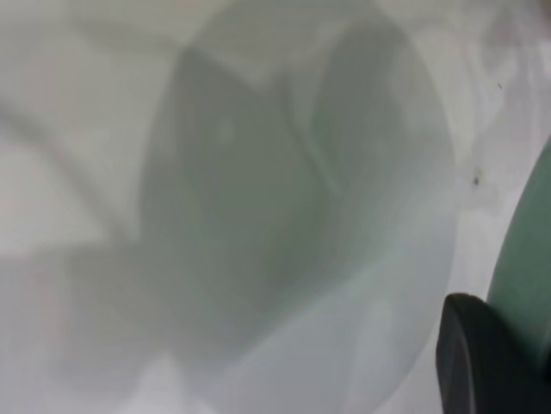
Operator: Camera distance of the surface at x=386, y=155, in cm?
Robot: 26.1 centimeters
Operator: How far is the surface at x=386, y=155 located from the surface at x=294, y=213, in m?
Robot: 0.068 meters
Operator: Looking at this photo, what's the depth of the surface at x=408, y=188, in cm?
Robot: 27.6 centimeters
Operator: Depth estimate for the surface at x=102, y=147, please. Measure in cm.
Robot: 16.2 centimeters
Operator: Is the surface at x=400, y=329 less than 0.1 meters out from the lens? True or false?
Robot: false
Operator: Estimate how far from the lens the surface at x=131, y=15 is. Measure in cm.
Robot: 16.4 centimeters
